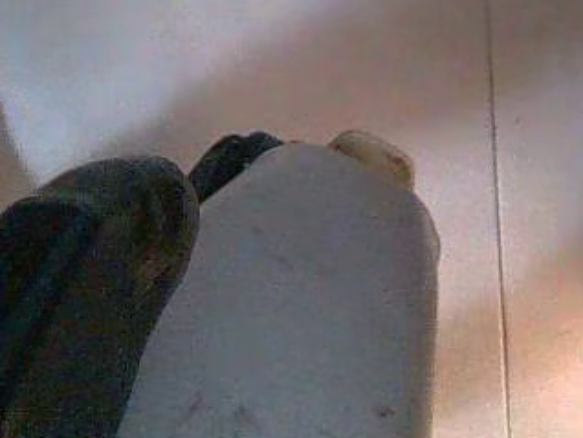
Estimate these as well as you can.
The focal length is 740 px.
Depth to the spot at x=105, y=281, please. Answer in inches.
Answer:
3.1
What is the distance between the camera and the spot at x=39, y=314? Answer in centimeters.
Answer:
6.9
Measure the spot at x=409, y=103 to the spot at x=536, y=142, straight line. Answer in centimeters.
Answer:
10.2
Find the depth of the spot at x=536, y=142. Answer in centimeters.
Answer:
55.2
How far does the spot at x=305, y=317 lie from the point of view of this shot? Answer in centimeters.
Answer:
12.7
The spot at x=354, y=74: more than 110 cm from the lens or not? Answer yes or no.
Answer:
no
